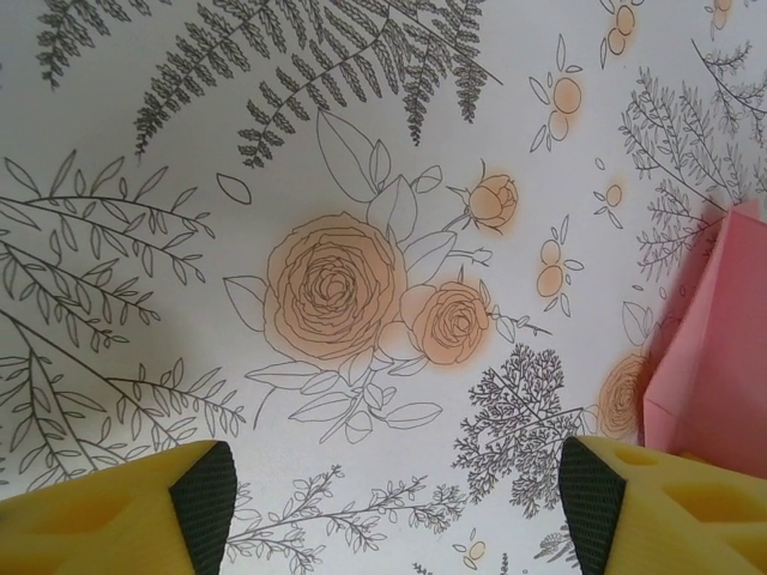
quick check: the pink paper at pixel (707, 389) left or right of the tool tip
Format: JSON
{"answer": "right"}
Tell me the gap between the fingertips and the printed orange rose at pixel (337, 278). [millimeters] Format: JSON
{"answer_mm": 50}
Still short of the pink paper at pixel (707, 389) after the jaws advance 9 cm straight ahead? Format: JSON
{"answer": true}
